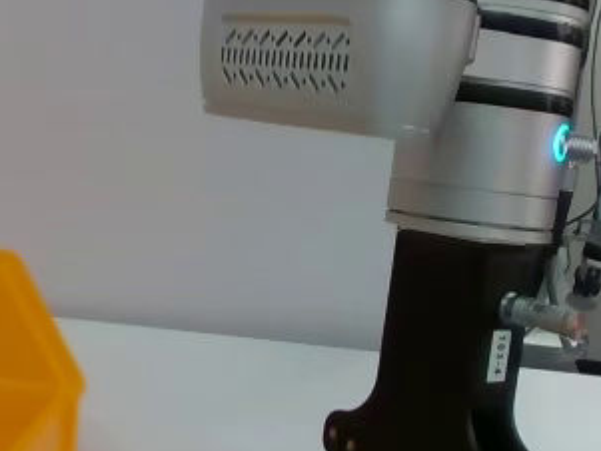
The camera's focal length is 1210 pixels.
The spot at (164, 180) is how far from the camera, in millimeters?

825 millimeters

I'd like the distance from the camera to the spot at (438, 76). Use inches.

13.3 inches

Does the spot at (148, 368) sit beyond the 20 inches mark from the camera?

Yes

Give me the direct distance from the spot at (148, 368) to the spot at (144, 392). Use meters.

0.039 meters

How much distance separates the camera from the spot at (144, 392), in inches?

28.4 inches

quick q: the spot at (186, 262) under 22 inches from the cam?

No

